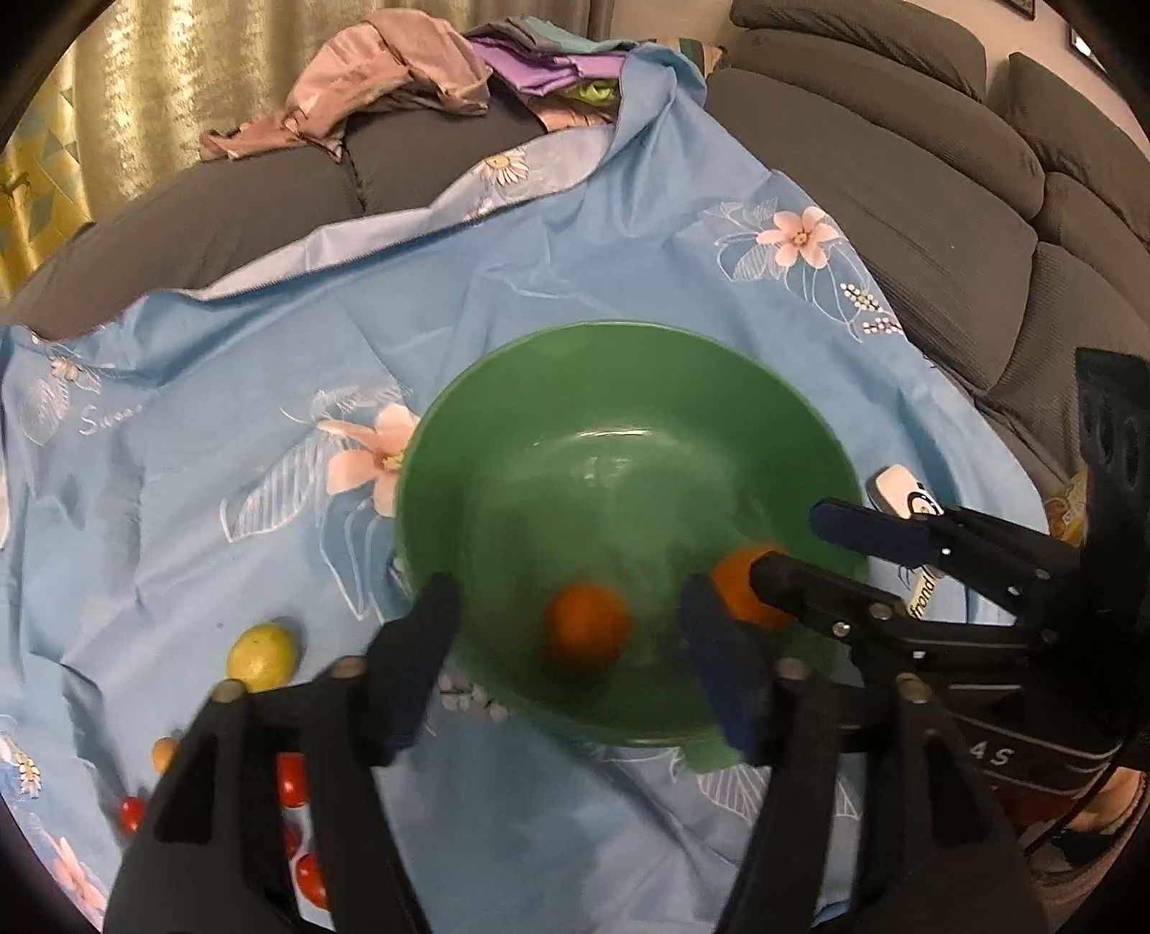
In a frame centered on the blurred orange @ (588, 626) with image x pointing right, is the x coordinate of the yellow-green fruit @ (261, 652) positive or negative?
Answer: negative
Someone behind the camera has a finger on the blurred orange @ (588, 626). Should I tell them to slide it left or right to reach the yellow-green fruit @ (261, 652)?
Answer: left
